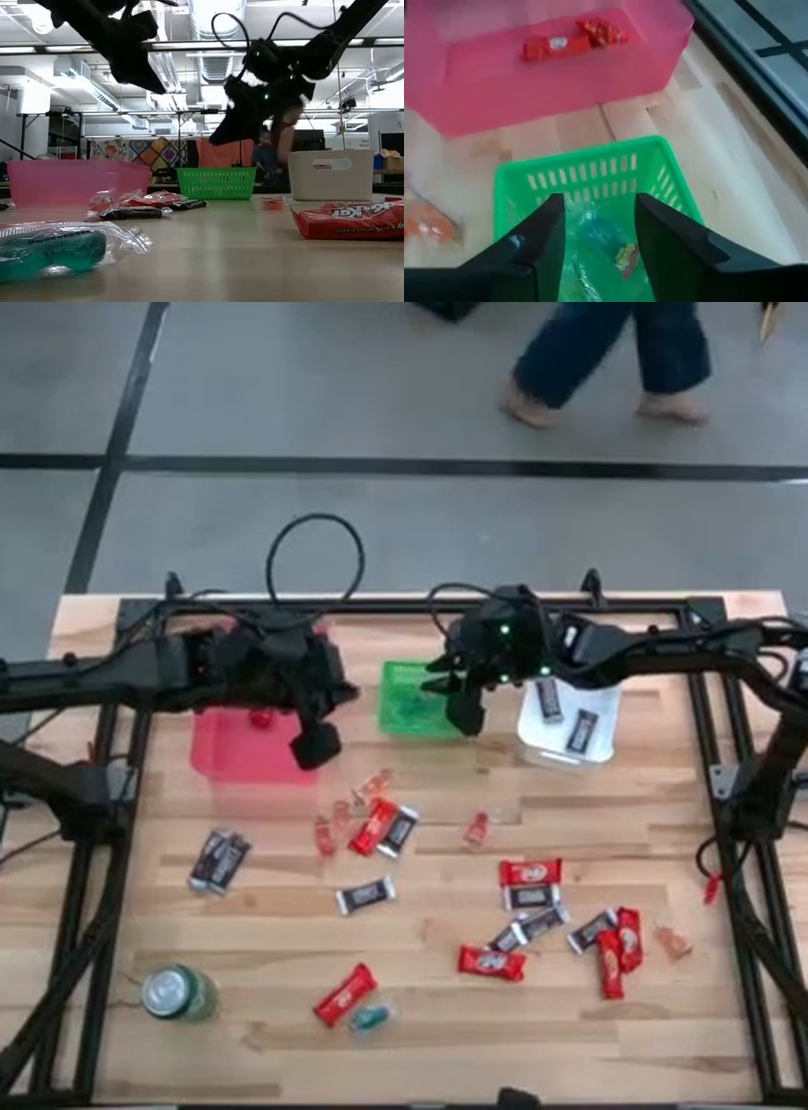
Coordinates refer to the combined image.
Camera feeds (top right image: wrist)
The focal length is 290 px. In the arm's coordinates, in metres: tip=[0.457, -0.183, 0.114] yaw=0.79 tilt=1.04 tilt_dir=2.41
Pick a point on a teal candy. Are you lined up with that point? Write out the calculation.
Teal candy: pixel (588, 235)
Spot straight below the gripper: (610, 287)
Error right in the image ~ -0.014 m
Error up in the image ~ 0.034 m
Image right, in the arm's axes = (cos(yaw), sin(yaw)) = (cos(0.79), sin(0.79)) = (0.704, 0.710)
Image up, in the arm's axes = (-sin(yaw), cos(yaw)) = (-0.710, 0.704)
Move = error right * image right + error up * image up = -0.014 * (0.704, 0.710) + 0.034 * (-0.710, 0.704) = (-0.034, 0.014) m
Target = tip + move = (0.457, -0.183) + (-0.034, 0.014) = (0.423, -0.169) m
Length of the move = sqrt((-0.034)**2 + 0.014**2) = 0.037 m
Lined up (within 0.02 m)? 0.037 >= 0.02, so no
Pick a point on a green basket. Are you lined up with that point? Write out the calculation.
Green basket: pixel (589, 179)
Spot straight below the gripper: (610, 287)
Error right in the image ~ -0.010 m
Error up in the image ~ 0.063 m
Image right, in the arm's axes = (cos(yaw), sin(yaw)) = (cos(0.79), sin(0.79)) = (0.704, 0.710)
Image up, in the arm's axes = (-sin(yaw), cos(yaw)) = (-0.710, 0.704)
Move = error right * image right + error up * image up = -0.010 * (0.704, 0.710) + 0.063 * (-0.710, 0.704) = (-0.052, 0.037) m
Target = tip + move = (0.457, -0.183) + (-0.052, 0.037) = (0.405, -0.146) m
Length of the move = sqrt((-0.052)**2 + 0.037**2) = 0.064 m
Lined up (within 0.02 m)? 0.064 >= 0.02, so no
